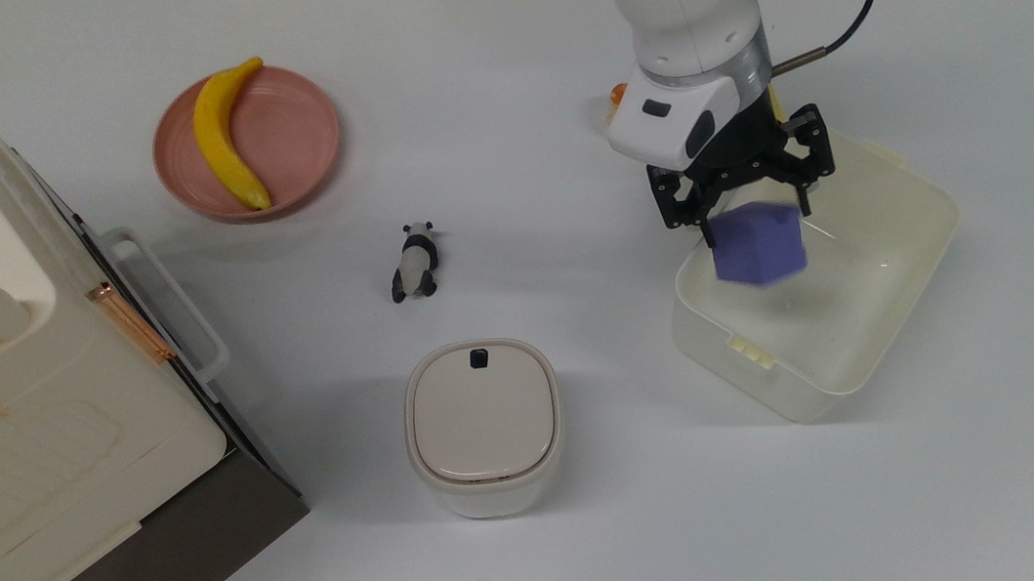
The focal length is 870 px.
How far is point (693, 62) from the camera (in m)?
0.567
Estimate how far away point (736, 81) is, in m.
0.584
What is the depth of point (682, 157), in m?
0.581
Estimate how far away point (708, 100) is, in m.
0.576
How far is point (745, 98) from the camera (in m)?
0.598
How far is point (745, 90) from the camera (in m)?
0.593
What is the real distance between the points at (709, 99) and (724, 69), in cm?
2.1
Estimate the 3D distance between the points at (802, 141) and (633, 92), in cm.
16.0
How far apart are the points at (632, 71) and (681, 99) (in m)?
0.050
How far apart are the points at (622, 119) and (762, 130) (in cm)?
11.0
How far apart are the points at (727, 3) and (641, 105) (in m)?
0.090
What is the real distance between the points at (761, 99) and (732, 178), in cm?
9.1
